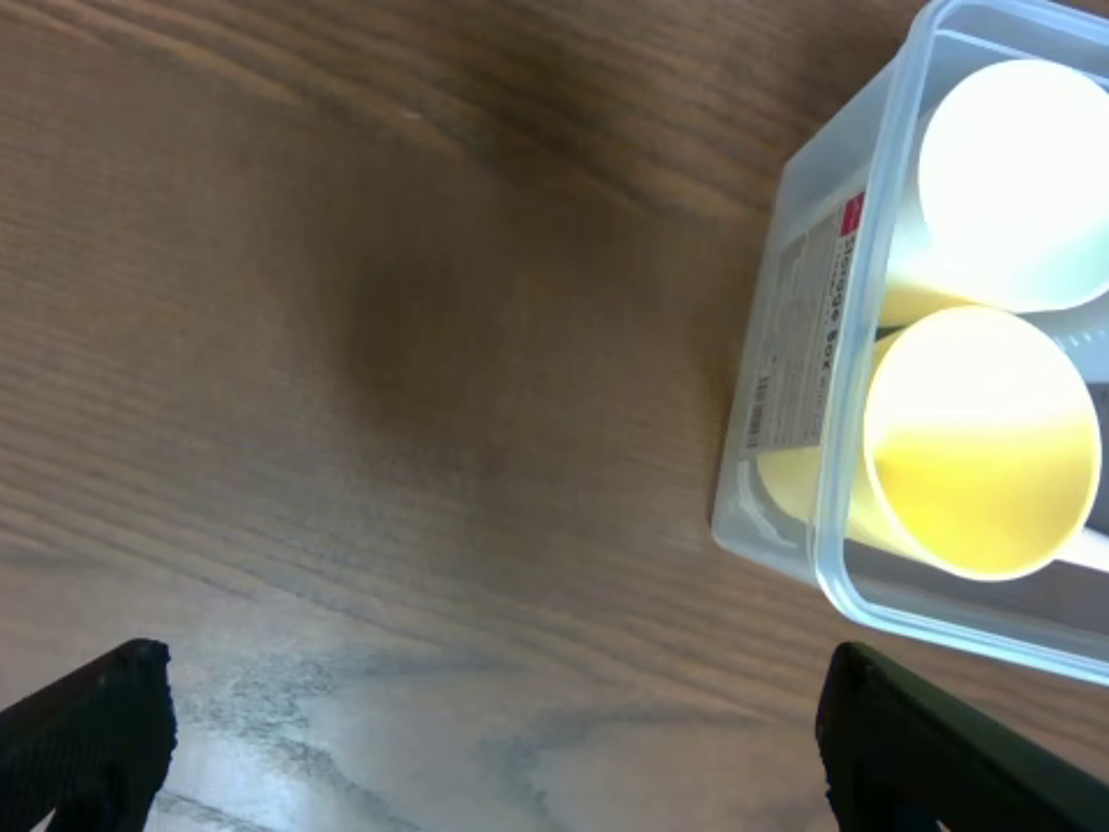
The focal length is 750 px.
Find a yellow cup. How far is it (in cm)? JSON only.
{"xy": [980, 440], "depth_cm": 24.0}
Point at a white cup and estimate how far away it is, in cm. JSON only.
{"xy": [1026, 197], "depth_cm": 22.3}
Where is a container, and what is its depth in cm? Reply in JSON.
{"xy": [1073, 622], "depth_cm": 30.9}
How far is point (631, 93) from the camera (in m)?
0.301
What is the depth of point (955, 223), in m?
0.217
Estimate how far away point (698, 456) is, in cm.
29.3
